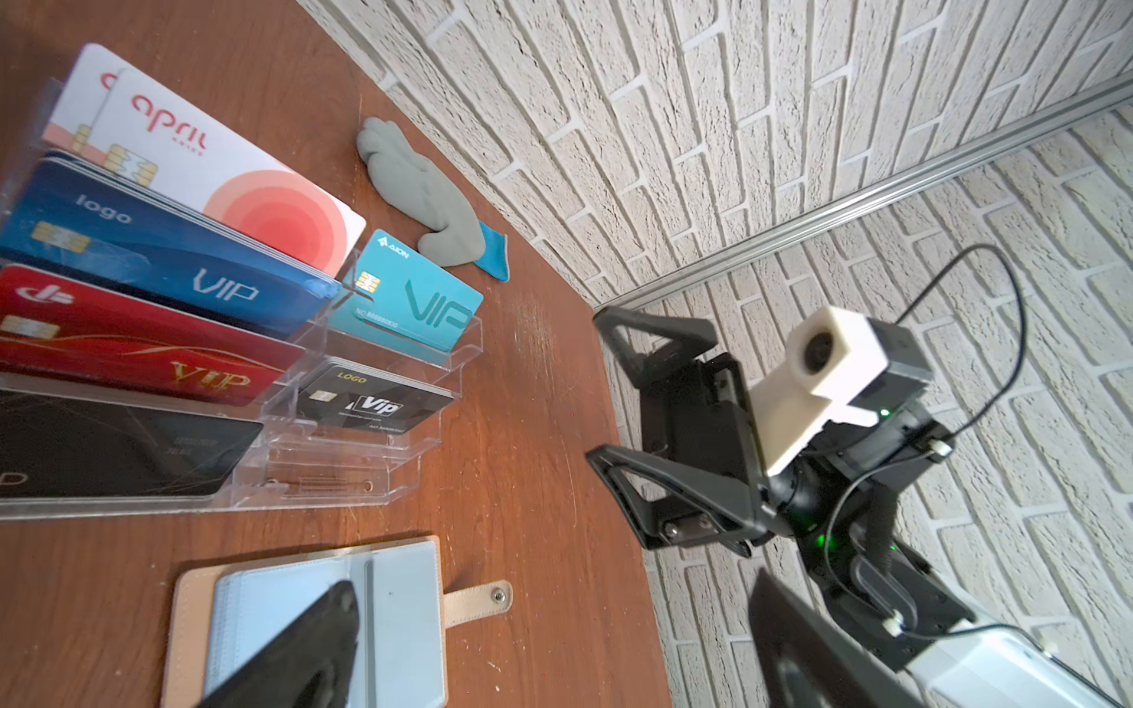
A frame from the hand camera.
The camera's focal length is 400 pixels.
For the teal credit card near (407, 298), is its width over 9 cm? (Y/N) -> N
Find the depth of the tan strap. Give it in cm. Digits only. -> 31.4
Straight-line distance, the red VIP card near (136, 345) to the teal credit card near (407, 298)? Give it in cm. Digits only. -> 11.5
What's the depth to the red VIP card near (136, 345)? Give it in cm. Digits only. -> 15.0
